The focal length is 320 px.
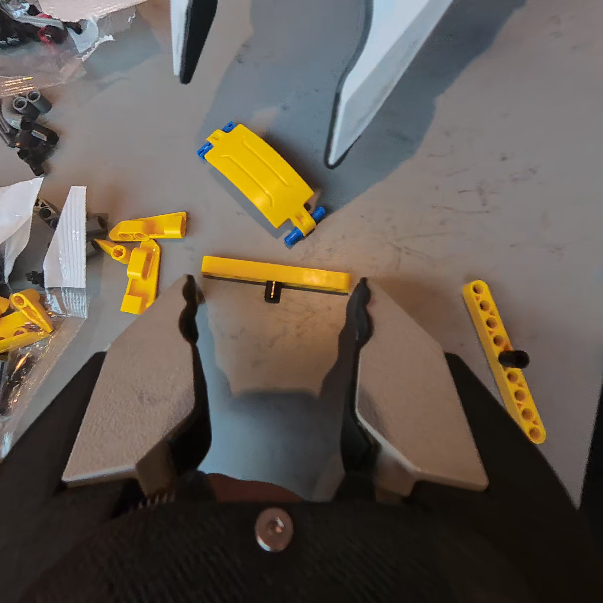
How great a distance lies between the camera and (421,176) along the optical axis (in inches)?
6.48

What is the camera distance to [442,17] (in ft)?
0.583

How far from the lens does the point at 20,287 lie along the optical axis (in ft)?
0.493

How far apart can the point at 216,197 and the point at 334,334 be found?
9.1 centimetres

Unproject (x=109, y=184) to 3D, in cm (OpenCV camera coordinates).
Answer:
(-10.1, -6.1, 16.0)

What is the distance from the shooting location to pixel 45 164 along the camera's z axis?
0.529 ft

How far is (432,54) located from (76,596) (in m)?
0.237

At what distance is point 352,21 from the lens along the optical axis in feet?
0.580

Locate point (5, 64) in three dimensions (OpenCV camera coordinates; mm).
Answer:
(-162, -129, 163)

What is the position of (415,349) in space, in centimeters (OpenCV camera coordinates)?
(3.2, 1.4, 9.3)

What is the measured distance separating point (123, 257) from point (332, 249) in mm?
101

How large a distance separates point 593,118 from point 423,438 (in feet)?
0.641

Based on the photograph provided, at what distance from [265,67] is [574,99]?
15.7 centimetres

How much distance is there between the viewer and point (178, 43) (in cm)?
11.9

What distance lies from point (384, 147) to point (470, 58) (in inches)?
2.62

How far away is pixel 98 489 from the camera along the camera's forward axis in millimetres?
55

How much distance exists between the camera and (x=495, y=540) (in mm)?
54

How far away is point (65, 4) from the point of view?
0.143 metres
